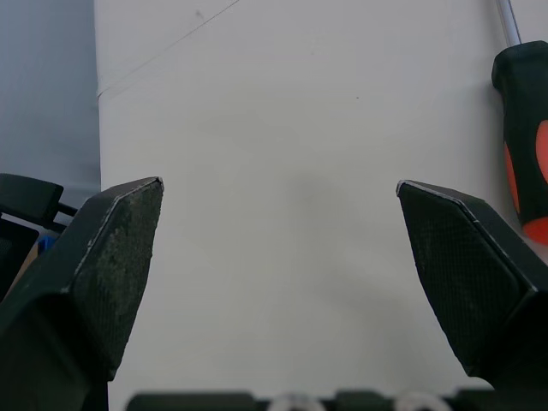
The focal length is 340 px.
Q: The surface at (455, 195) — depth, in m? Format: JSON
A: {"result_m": 0.075}
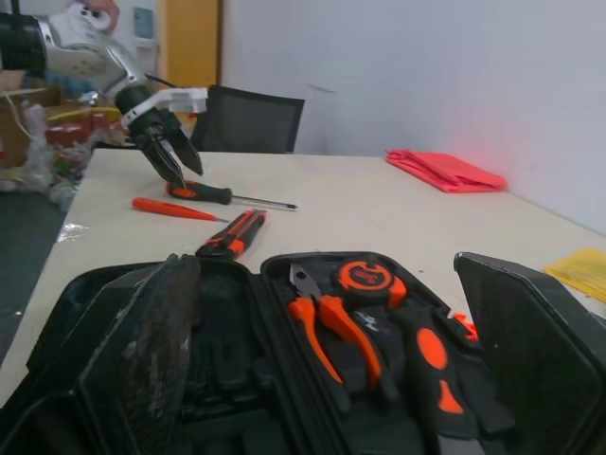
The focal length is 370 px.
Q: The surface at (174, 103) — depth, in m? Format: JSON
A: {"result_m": 0.464}
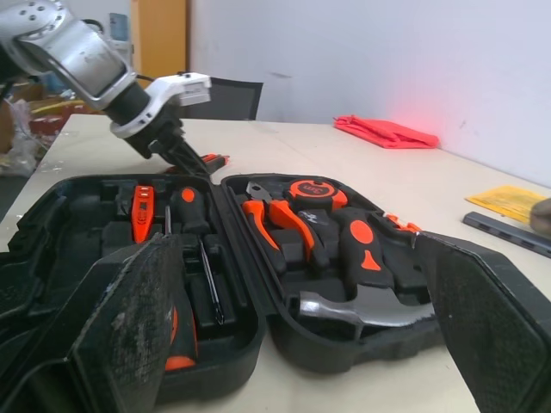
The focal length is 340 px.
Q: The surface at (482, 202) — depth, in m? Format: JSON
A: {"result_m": 0.473}
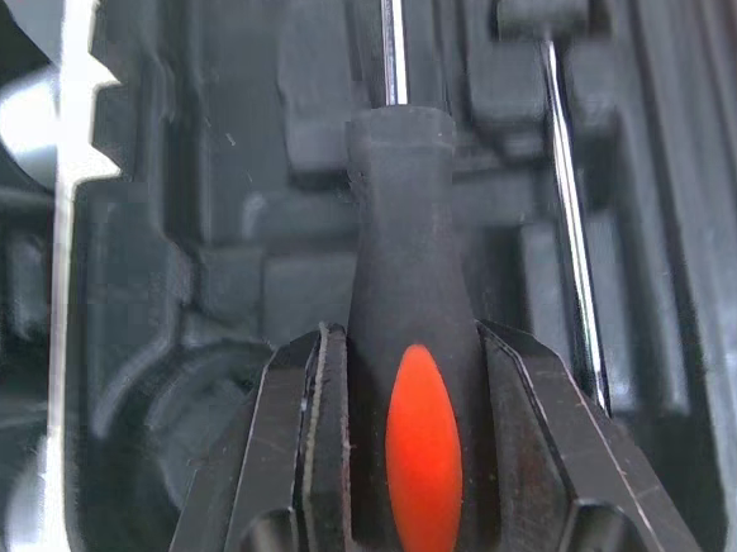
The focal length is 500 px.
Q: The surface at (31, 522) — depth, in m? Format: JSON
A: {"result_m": 0.118}
